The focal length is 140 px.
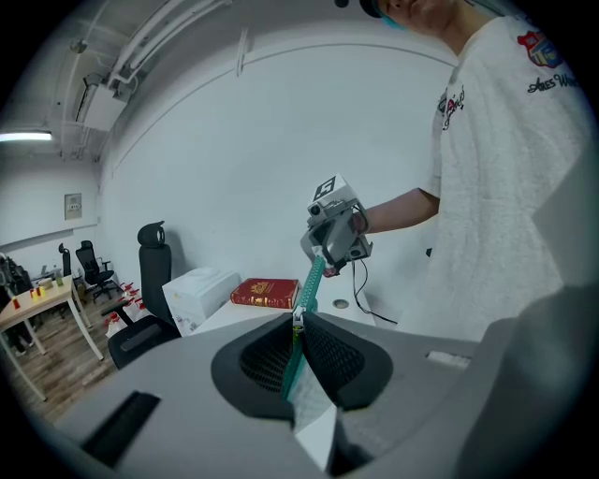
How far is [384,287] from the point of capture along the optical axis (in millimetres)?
621

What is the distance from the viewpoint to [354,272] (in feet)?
2.07

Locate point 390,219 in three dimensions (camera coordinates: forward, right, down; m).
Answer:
(0.326, 0.237, -0.060)

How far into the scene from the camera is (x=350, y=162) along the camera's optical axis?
1.808ft

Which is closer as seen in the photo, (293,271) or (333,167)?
(333,167)

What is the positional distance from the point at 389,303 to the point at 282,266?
0.59 metres

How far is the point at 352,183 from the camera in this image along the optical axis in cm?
56.9

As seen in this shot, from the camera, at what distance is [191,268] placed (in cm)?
86.0

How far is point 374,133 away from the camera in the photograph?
0.50m

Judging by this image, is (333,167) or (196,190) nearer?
(333,167)

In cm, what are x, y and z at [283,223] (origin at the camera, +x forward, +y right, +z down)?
(66.6, -7.4, -9.3)

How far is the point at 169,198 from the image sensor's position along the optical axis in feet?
2.63

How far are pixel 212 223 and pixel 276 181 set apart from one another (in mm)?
447

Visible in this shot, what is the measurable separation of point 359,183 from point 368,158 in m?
0.12

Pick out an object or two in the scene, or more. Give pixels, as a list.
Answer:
- zip (310, 280)

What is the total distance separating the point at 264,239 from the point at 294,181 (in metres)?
0.32

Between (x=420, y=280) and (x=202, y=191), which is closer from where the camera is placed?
(x=420, y=280)

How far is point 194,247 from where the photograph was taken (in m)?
0.82
